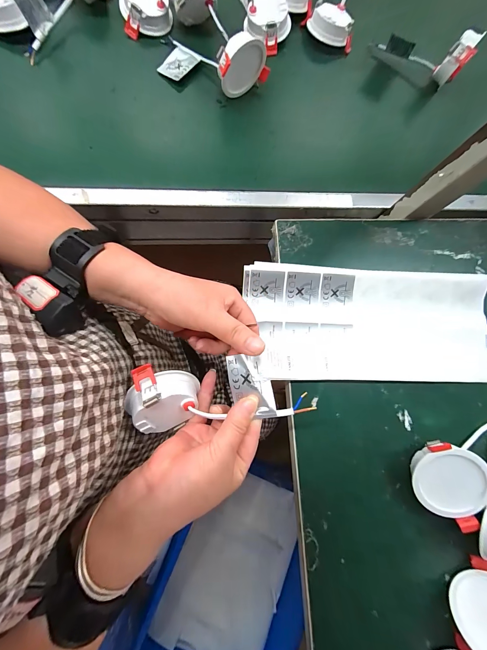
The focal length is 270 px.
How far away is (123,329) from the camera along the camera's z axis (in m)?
0.32

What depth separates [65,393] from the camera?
17.8 centimetres

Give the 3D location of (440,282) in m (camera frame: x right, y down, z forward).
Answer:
(0.239, -0.053, 0.320)

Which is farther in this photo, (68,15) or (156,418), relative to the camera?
(68,15)

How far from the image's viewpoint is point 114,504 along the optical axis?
0.21 m

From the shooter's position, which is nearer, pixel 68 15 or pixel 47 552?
pixel 47 552

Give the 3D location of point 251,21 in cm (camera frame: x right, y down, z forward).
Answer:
(1.3, -46.1, 38.0)

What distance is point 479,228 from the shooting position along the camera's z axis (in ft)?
1.16

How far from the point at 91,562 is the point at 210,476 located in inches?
3.67

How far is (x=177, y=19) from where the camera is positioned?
0.38 m

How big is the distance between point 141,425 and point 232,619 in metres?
1.03

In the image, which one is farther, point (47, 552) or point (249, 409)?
point (249, 409)

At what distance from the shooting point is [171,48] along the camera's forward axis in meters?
0.38

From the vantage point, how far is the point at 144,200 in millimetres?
337

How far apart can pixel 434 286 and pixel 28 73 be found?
2.001ft

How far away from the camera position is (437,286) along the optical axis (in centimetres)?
32.0

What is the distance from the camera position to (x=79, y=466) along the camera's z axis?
180 mm

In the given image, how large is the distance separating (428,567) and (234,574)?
846 millimetres

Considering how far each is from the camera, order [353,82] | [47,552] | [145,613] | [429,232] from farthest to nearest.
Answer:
[145,613], [353,82], [429,232], [47,552]

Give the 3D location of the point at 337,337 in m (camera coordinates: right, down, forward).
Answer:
(0.111, 0.013, 0.315)

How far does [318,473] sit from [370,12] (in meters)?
0.71

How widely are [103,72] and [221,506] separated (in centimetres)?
112.4

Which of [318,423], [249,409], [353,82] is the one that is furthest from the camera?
[353,82]
